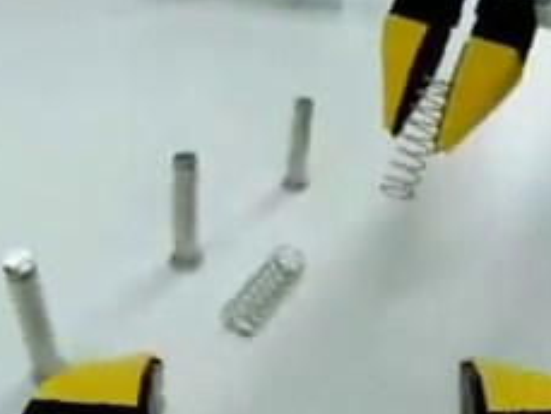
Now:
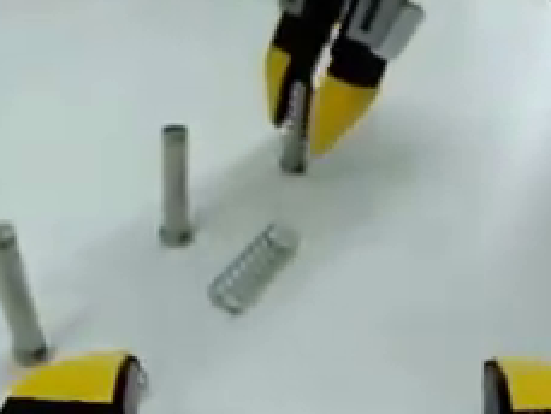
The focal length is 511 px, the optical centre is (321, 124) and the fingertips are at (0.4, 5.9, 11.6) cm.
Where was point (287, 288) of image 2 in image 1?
[295, 310]
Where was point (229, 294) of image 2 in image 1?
[240, 318]
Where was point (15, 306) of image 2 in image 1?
[35, 336]
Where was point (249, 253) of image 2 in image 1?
[258, 277]
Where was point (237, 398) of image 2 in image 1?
out of view
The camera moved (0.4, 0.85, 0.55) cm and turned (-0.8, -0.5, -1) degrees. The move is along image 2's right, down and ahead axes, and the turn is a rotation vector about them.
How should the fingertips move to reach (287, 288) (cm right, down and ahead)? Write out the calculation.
Match in image 1: (295, 310)
Lens distortion: too large to triangulate
Estimated depth ≈ 21.5 cm
Right of the camera ≈ -1.5 cm
Down from the camera ≈ 7.1 cm
From the fingertips = (right, down, depth) - fingertips = (-1.5, 7.1, 21.5) - (0.4, 5.9, 11.6) = (-1.9, 1.2, 9.9) cm
Is that point where the fingertips would close? no
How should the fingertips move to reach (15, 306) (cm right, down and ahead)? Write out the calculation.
Match in image 1: (35, 336)
Lens distortion: noticeable, but triangulation still works here
Without the rotation = (35, 336) rotated by (0.8, 0.5, 1) degrees = (39, 322)
Disparity in x = 39 - 15 = 24 px
Pixels from centre = 39 - 321 = -282 px
Depth = (focal length · move right - pixels from centre · move ahead) / disparity = (511 · 0.4 - (-282) · 0.55) / 24 = (204.4 - (-155.1)) / 24 = 359.5 / 24 = 15.0 cm
Right of the camera ≈ -10.9 cm
Down from the camera ≈ 6.5 cm
From the fingertips = (right, down, depth) - fingertips = (-10.9, 6.5, 15.0) - (0.4, 5.9, 11.6) = (-11.3, 0.6, 3.4) cm
Is that point where the fingertips would close? no
